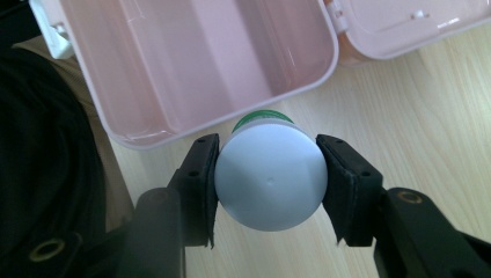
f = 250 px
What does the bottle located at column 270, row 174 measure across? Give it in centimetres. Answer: 3.9 cm.
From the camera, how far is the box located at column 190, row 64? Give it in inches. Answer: 11.1 in.
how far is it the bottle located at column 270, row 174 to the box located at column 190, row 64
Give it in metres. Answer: 0.230 m.
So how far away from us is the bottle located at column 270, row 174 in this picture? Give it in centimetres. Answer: 8.5 cm.
